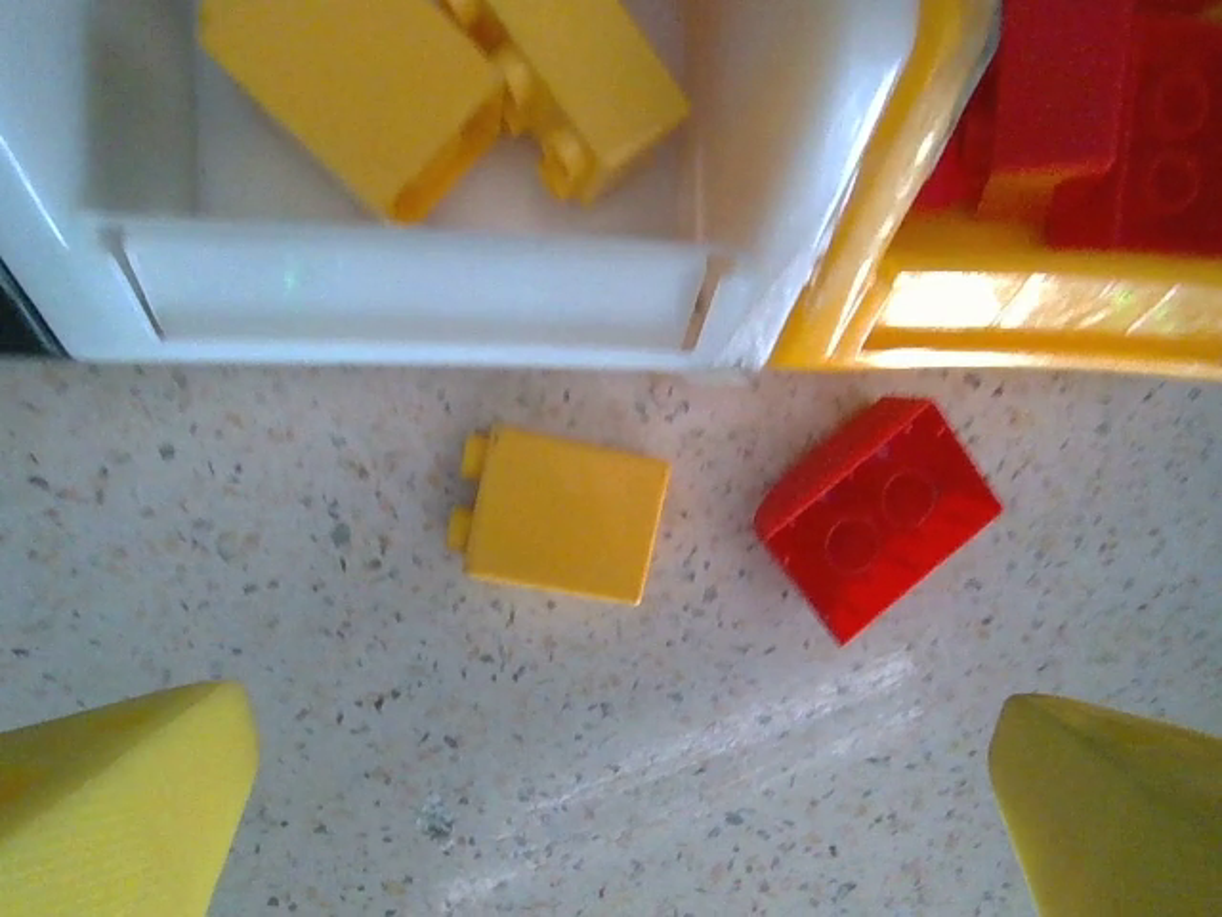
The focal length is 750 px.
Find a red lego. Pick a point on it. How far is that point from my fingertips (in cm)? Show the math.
Where the fingertips would meet: at (621, 730), depth ~ 9.3 cm
Red lego: at (884, 497), depth ~ 15.9 cm
Ahead = object depth - fingertip depth = 15.9 - 9.3 = 6.6 cm
Right of the fingertips ~ 5.7 cm
Down from the fingertips ~ -2.6 cm
Straight-line distance = sqrt(ahead**2 + right**2 + down**2) = sqrt(6.6**2 + 5.7**2 + (-2.6)**2) = 9.1 cm
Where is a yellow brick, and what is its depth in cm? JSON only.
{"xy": [388, 94], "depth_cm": 12.1}
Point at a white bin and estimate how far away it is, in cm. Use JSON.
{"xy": [172, 230], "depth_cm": 10.8}
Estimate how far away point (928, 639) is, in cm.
18.8
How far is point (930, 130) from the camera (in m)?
0.097
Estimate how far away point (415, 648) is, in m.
0.168
